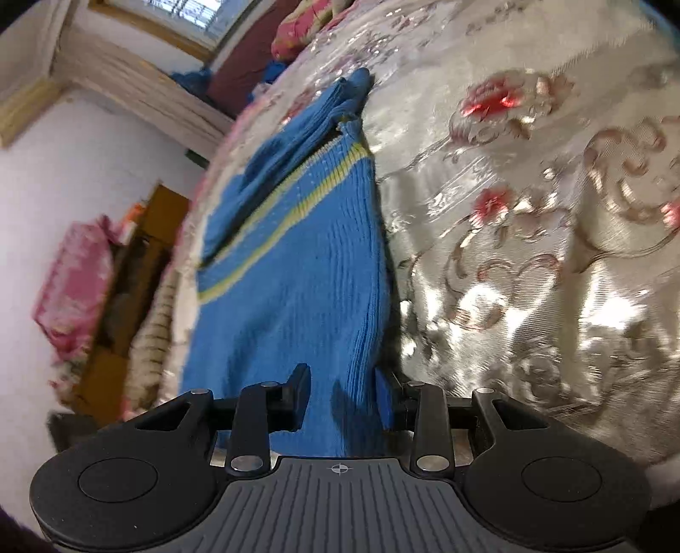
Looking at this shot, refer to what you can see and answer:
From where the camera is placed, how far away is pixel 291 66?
967 millimetres

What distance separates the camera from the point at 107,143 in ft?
5.93

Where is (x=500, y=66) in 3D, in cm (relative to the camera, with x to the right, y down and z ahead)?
(11.7, -16.6, 16.7)

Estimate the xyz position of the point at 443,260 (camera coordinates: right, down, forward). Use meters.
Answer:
(0.052, -0.018, 0.158)

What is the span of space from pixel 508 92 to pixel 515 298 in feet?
0.48

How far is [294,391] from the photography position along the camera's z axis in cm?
9.8

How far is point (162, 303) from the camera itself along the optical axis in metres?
0.60

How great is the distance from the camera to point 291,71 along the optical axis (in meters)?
0.85

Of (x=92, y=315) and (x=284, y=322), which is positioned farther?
(x=92, y=315)

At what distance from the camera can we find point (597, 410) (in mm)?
81

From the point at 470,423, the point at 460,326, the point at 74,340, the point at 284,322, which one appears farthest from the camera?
the point at 74,340

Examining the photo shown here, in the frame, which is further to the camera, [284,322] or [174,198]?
[174,198]

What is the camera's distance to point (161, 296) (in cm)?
61.1

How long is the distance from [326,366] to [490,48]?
268mm

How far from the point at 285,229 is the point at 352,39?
19.94 inches

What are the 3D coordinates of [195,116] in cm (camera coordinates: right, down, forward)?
(-114.8, -139.1, 202.6)

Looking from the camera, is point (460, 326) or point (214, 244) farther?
point (214, 244)

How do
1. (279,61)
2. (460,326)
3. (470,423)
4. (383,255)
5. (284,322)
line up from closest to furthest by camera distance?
1. (470,423)
2. (460,326)
3. (383,255)
4. (284,322)
5. (279,61)

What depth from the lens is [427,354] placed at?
0.478ft

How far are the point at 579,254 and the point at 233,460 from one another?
0.461ft

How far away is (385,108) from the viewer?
258 mm

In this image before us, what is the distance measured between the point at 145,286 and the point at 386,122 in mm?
1476

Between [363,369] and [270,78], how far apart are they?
7.123 ft
